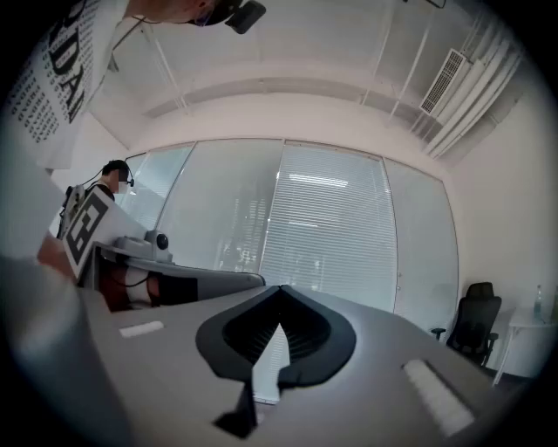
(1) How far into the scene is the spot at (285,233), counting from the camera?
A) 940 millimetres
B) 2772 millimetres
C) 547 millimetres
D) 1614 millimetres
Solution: A
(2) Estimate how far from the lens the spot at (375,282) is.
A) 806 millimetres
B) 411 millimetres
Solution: A
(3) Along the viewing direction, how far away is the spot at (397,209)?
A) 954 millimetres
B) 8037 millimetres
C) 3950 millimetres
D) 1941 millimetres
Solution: A
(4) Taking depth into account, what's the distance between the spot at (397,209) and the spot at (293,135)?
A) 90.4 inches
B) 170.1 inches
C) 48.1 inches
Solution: C
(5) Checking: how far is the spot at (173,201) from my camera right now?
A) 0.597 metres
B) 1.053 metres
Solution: B
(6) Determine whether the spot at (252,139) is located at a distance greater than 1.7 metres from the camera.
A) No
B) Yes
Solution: A
